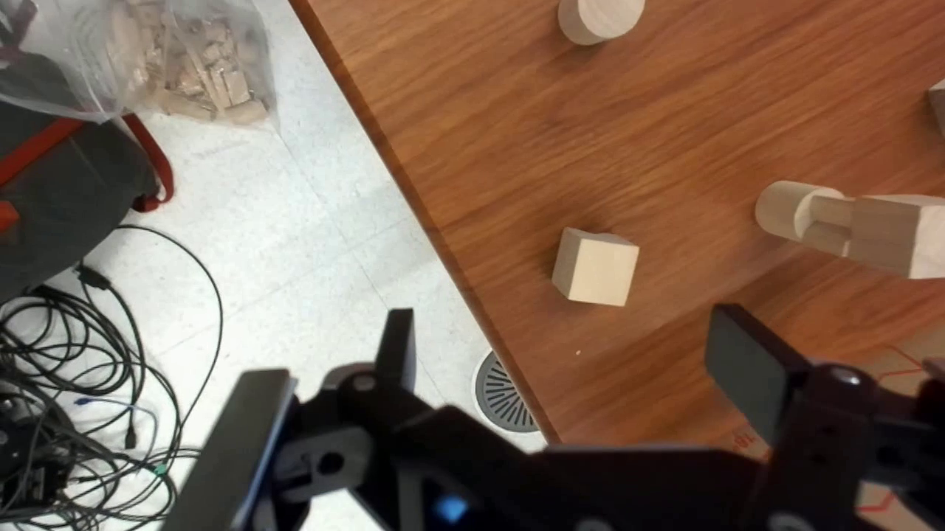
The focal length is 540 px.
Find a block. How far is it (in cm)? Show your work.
Location: (595, 264)
Edge pixels: (557, 259), (632, 276)
Apparent span = √((632 - 557)² + (276 - 259)²) = 77 px
Real span ≈ 3.7 cm
Distance from the camera = focal length × real span / apparent span = 540 × 3.7 / 77 = 25.9 cm
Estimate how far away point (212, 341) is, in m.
1.006
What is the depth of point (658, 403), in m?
0.323
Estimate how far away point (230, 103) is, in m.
0.876
